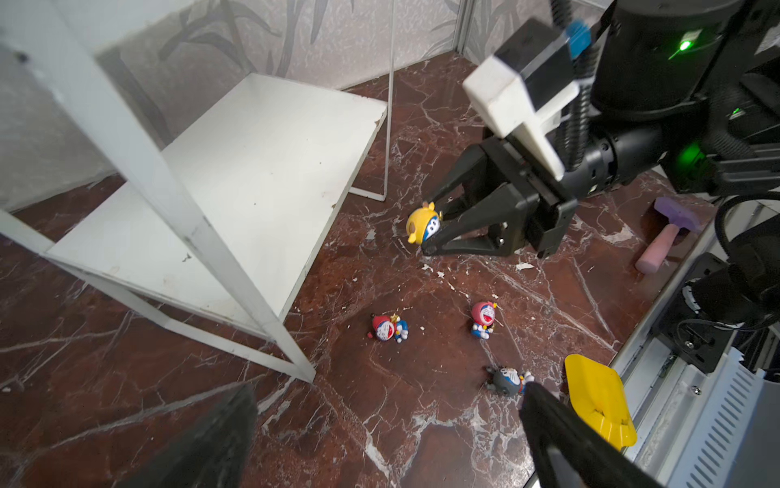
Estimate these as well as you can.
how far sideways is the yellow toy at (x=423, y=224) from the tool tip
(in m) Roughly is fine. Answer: 0.03 meters right
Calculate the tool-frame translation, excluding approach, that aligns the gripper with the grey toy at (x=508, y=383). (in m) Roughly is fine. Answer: 0.14 meters right, then 0.18 meters down
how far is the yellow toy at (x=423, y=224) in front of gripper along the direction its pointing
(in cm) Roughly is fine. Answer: about 14 centimeters
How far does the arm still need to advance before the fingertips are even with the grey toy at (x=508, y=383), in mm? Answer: about 146 millimeters
